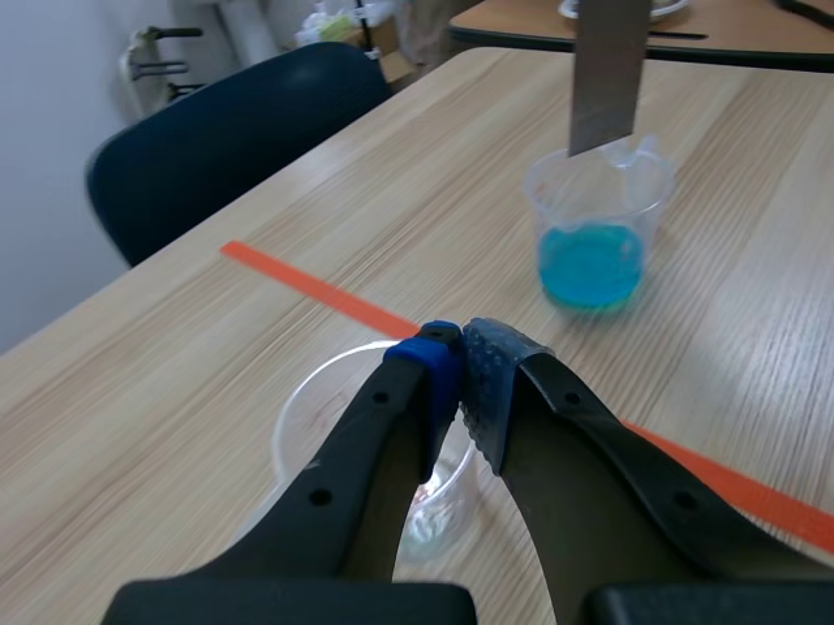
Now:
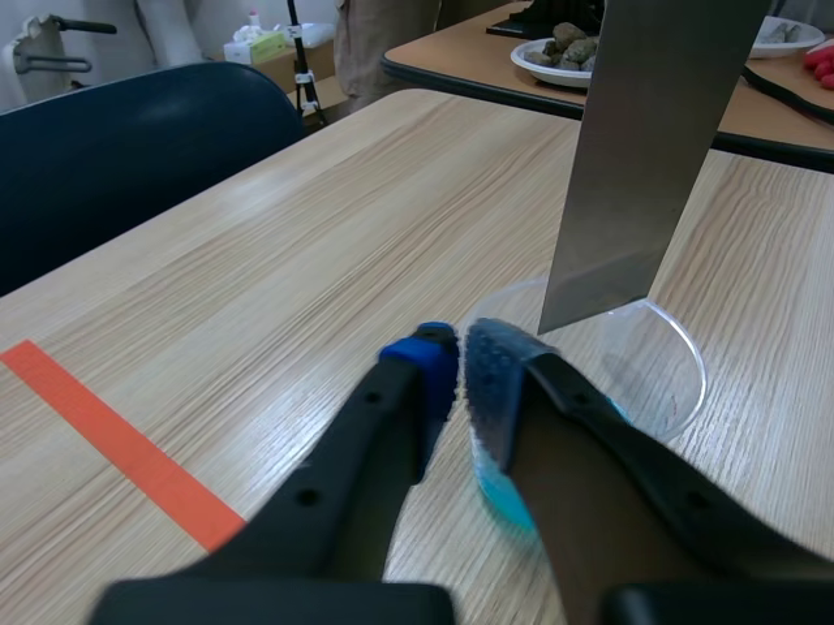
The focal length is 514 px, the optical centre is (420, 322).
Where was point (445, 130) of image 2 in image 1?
[506, 77]
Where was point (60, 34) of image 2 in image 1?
[156, 42]
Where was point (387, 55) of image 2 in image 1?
[452, 22]
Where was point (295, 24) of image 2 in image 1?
[359, 6]
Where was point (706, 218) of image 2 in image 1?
[722, 119]
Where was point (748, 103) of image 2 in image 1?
[776, 23]
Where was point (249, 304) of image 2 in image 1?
[375, 206]
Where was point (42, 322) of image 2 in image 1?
[238, 229]
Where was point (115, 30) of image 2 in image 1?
[201, 33]
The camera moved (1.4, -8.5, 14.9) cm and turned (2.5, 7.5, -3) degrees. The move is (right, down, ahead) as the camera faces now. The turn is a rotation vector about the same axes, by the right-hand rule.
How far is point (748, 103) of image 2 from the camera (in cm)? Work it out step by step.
In image 1: (776, 23)
Lens distortion: small
Without the rotation = (776, 23) rotated by (-2.5, -7.5, 3) degrees = (691, 89)
Disparity in x = 691 - 748 = -57 px
Pixels from centre = 691 - 420 = 271 px
Depth = (focal length * move right - pixels from centre * move ahead) / disparity = (514 * 1.4 - 271 * 14.9) / (-57) = (719.6 - 4037.9) / (-57) = -3318.3 / (-57) = 58.2 cm
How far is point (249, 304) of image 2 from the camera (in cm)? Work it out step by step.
In image 1: (375, 206)
Lens distortion: small
Without the rotation = (375, 206) rotated by (-2.5, -7.5, 3) degrees = (312, 223)
Disparity in y = 223 - 304 = -81 px
Pixels from centre = 223 - 322 = -99 px
Depth = (focal length * move down - pixels from centre * move ahead) / disparity = (514 * (-8.5) - (-99) * 14.9) / (-81) = (-4369 - (-1475.1)) / (-81) = -2893.9 / (-81) = 35.7 cm
